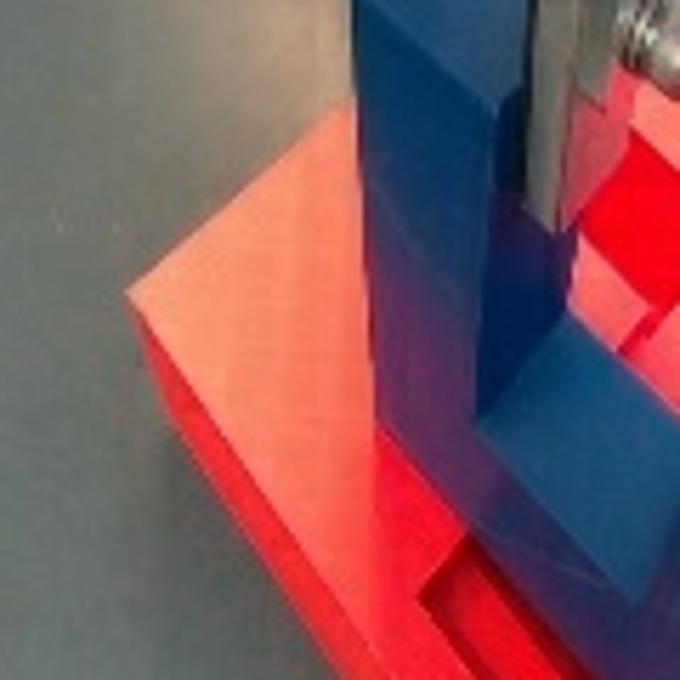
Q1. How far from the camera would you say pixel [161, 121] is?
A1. 32.8 centimeters.

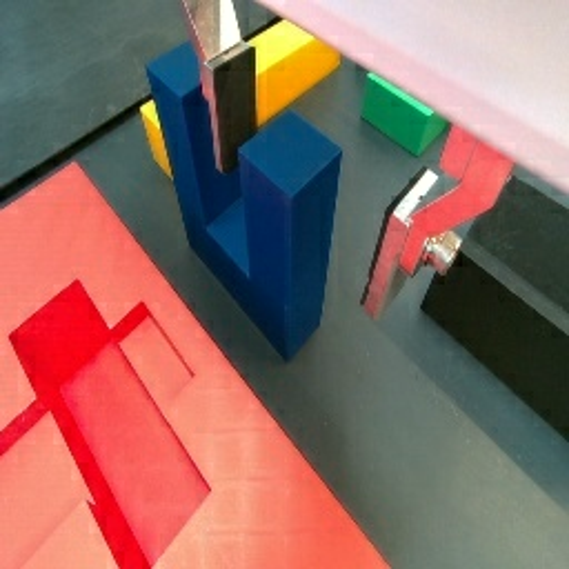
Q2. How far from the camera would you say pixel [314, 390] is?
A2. 20.1 centimeters.

